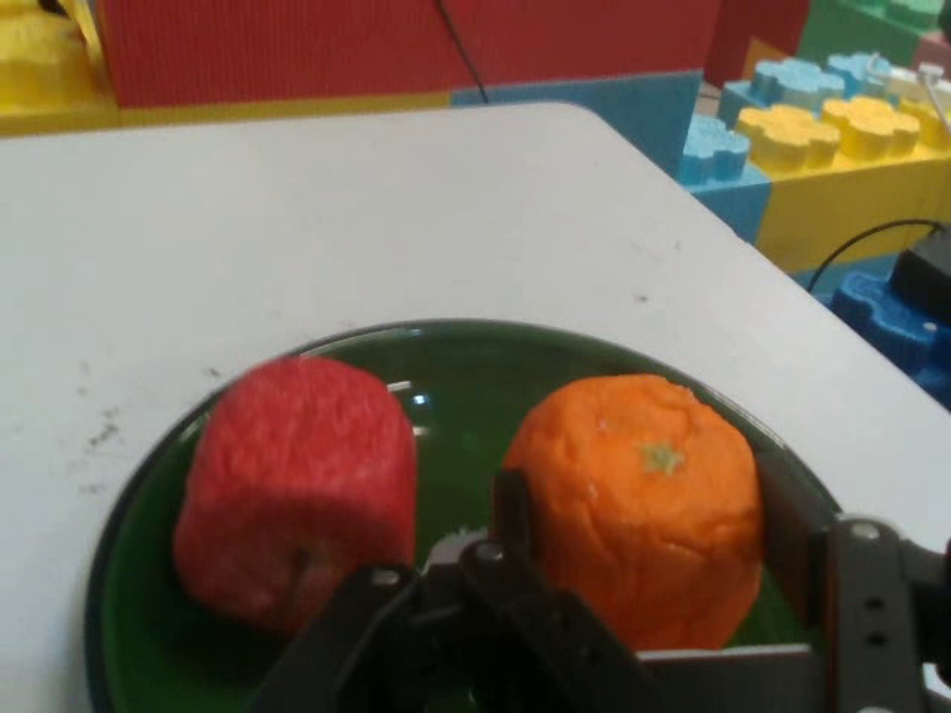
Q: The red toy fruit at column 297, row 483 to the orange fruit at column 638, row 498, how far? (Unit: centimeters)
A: About 10.3 centimeters apart.
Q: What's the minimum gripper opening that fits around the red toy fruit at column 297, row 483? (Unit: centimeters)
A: Best guess: 6.4 centimeters.
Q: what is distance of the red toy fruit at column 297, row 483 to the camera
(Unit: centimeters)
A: Somewhere near 23.4 centimeters.
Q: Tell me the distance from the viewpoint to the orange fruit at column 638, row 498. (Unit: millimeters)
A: Looks like 165 millimeters.
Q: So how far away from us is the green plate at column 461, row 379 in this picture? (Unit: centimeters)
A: 34.7 centimeters from the camera.
